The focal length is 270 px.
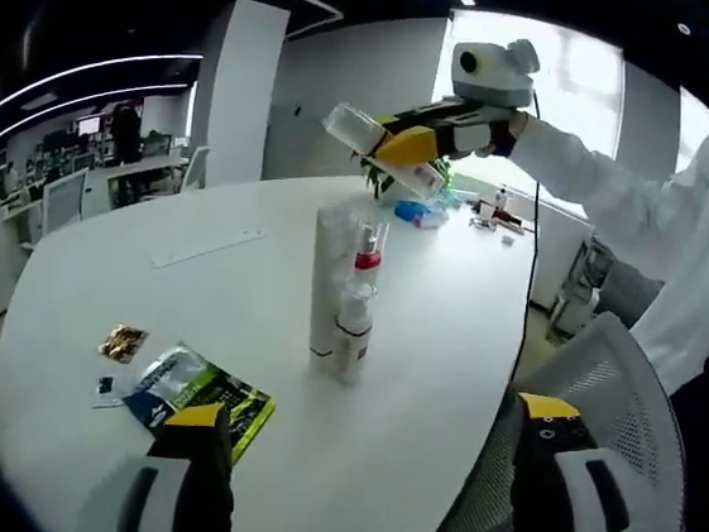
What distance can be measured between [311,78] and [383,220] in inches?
126.75

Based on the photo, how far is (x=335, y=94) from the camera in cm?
277.7

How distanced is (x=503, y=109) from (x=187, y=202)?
941 millimetres

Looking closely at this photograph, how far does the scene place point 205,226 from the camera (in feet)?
2.03

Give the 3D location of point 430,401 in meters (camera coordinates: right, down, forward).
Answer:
(0.085, 0.155, 0.269)

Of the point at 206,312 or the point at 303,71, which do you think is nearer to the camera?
the point at 206,312

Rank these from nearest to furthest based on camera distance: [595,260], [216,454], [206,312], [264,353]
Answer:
[216,454]
[264,353]
[206,312]
[595,260]

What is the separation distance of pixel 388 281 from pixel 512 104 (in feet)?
1.24

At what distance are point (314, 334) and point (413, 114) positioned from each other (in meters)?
0.24

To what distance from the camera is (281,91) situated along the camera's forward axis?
10.762 feet

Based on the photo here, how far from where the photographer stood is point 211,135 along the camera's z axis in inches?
89.73

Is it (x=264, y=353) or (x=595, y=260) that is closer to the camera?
(x=264, y=353)

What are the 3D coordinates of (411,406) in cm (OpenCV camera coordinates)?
(6.1, 15.4, 26.0)

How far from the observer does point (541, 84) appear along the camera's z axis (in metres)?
1.49

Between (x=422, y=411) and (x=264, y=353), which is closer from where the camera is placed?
(x=422, y=411)

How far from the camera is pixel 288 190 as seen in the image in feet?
3.47

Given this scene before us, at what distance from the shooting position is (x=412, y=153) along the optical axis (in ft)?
0.62

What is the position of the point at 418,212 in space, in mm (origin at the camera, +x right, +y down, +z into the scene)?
(208, -174, 840)

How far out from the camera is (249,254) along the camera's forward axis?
1.697 feet

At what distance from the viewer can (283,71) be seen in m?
3.17

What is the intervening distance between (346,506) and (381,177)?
0.98 m

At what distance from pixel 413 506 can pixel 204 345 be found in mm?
296

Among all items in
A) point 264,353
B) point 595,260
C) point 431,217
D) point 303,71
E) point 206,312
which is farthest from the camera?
point 303,71
